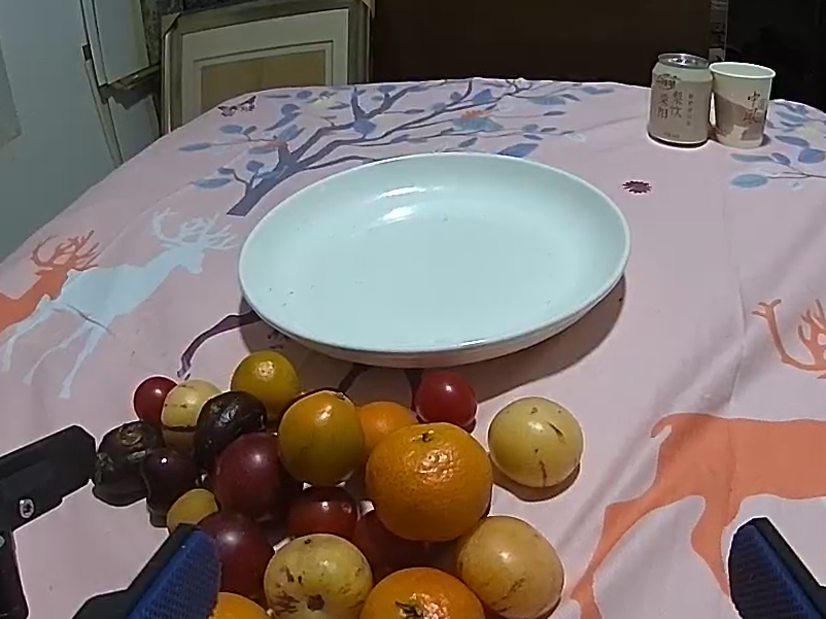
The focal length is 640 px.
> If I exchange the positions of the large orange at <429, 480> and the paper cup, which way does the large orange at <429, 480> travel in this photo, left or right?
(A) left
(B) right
(B)
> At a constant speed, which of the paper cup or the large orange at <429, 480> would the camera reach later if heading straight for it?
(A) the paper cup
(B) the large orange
(A)
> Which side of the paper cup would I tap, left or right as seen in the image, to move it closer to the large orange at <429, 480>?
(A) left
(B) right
(B)
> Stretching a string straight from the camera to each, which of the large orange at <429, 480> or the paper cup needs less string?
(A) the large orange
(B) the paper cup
(A)
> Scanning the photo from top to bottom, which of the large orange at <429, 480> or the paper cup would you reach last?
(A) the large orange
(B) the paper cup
(A)
